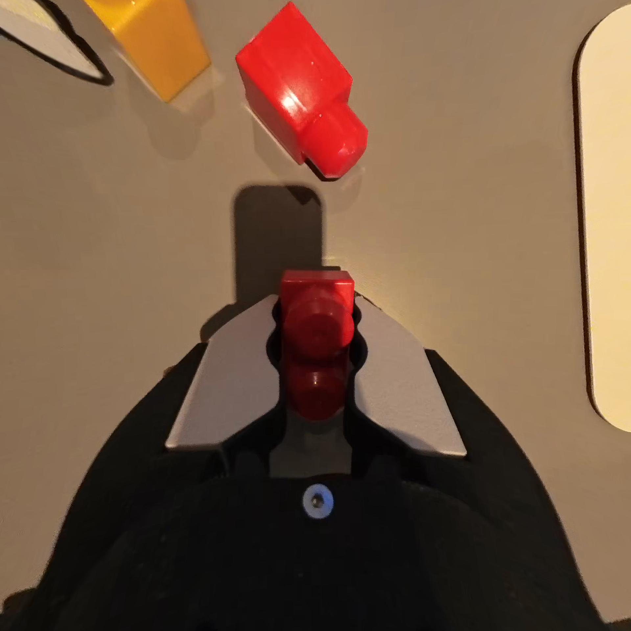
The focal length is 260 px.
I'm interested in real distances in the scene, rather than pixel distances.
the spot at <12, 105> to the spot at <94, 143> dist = 0.043 m.
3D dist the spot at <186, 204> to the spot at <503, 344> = 0.193 m.
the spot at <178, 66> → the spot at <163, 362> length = 0.148 m.
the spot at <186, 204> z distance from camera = 0.141 m.
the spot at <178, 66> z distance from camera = 0.125 m.
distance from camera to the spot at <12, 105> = 0.135 m.
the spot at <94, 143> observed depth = 0.137 m.
